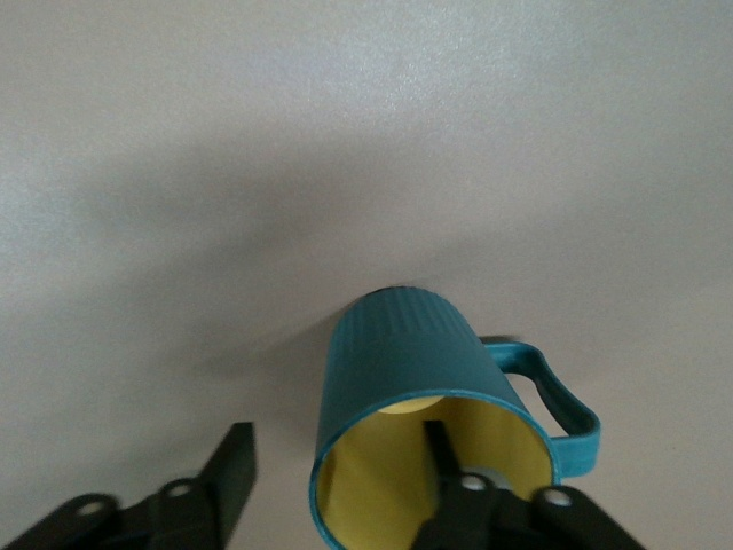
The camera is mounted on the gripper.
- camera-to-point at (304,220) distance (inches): 8
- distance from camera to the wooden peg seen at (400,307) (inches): not in the image
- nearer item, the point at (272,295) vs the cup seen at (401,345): cup seen at (401,345)
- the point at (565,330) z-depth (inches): 9
